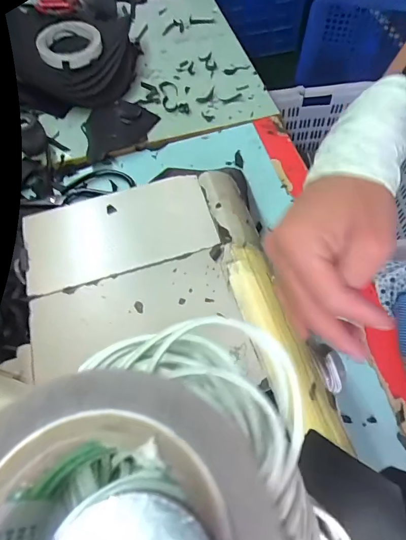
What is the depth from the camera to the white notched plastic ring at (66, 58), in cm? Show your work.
Edge pixels: (35, 45), (102, 45)
Actual size across the view ≈ 11.3 cm
Size in pixels = 102 − 35 = 67 px
Focal length ≈ 380 px
Distance = focal length × actual size / size in pixels = 380 × 11.3 / 67 = 64.1 cm
